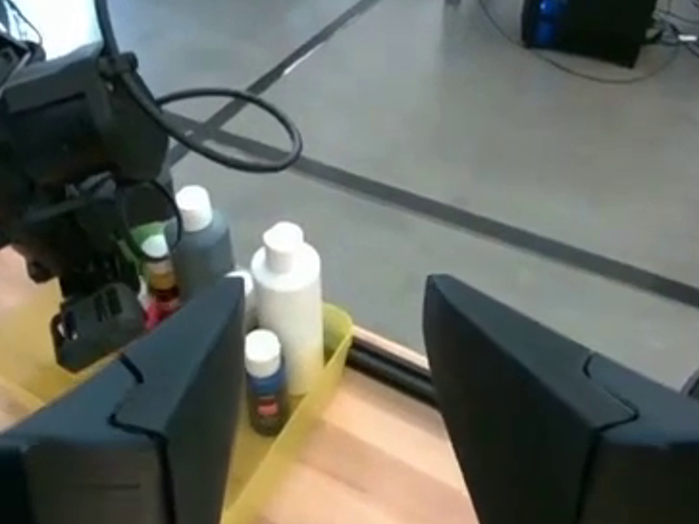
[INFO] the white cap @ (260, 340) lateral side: Left.
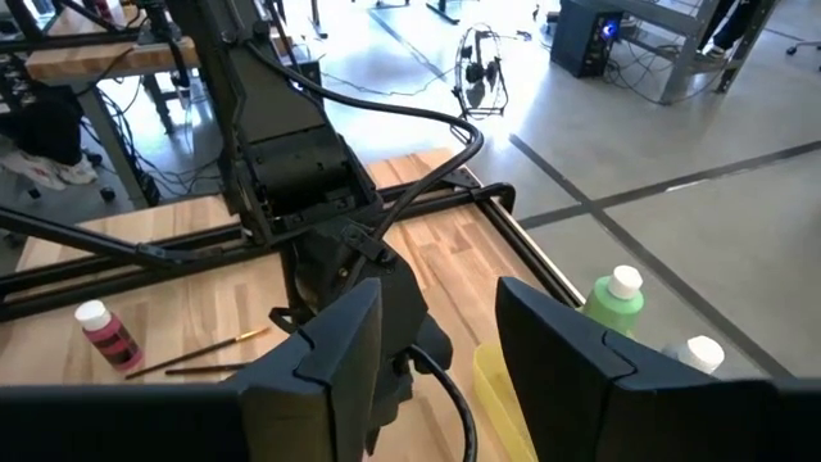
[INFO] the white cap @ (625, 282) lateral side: Right.
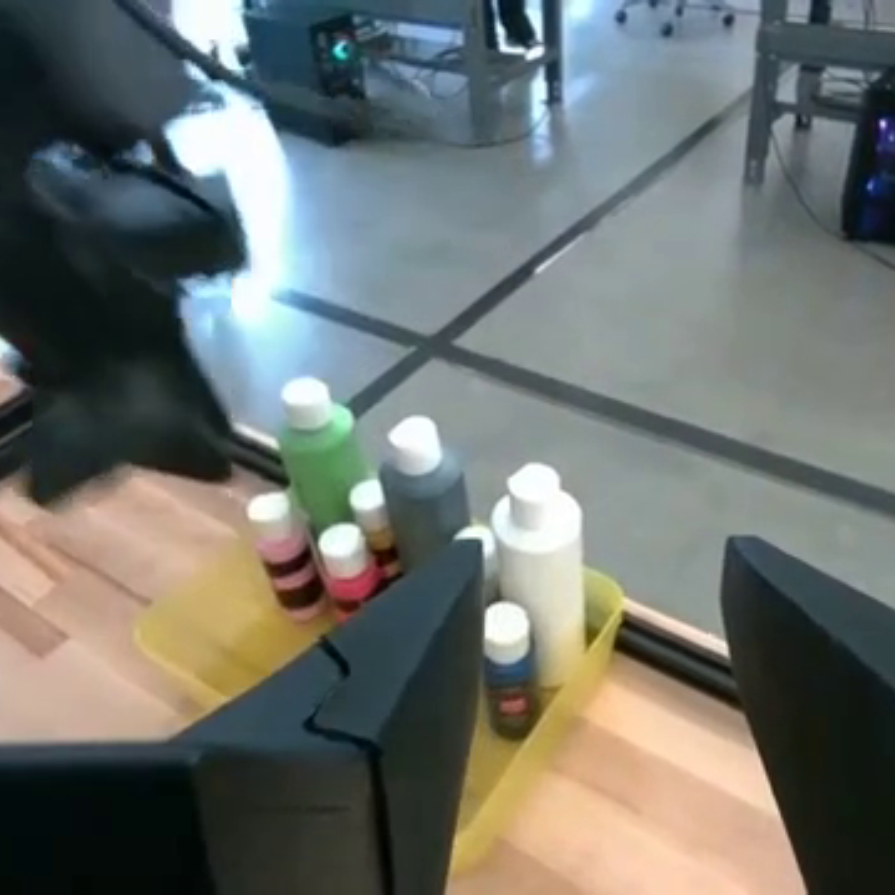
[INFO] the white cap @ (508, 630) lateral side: Left.
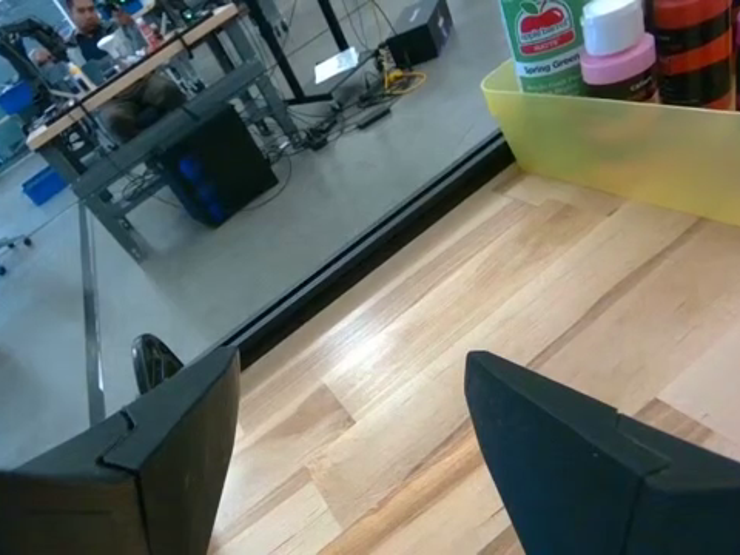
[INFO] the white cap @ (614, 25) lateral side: Right.
